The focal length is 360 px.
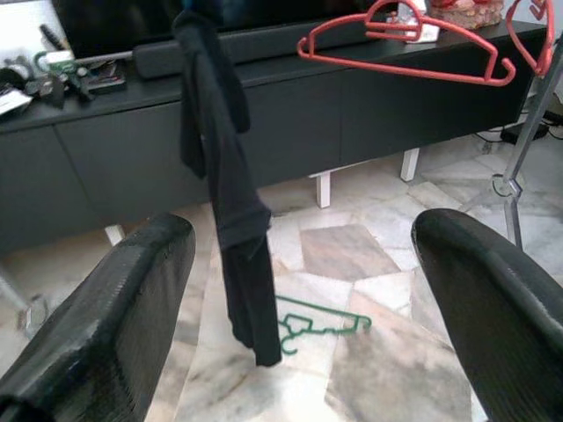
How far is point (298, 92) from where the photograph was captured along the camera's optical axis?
995 mm

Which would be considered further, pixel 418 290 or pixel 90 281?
pixel 418 290

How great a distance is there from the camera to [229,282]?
2.137ft

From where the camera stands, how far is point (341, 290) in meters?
1.058

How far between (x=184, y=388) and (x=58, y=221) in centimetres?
55.5

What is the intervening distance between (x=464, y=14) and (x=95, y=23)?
3.828 feet

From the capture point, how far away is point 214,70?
44.8 cm

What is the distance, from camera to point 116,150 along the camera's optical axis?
2.977ft

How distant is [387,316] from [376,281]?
125 mm

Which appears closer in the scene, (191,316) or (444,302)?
(444,302)

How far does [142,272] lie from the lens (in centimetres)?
6.8

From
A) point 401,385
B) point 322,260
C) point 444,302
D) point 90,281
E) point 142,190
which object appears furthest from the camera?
point 322,260

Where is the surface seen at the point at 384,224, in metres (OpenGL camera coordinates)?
(0.351, -0.052, -1.283)

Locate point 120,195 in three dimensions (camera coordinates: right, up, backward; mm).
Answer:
(-456, 40, -980)

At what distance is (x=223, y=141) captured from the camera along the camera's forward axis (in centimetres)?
42.6

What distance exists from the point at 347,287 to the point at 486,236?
101.9 cm

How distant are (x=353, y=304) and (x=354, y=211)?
17.07 inches

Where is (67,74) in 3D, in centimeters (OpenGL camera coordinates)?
(-54.3, 33.7, -87.7)

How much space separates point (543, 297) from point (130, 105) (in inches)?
37.38

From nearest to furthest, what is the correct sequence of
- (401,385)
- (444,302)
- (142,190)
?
1. (444,302)
2. (401,385)
3. (142,190)

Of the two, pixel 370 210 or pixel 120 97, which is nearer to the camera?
pixel 120 97

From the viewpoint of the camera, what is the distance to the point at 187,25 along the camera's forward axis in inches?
18.21

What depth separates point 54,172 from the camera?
88.8 centimetres
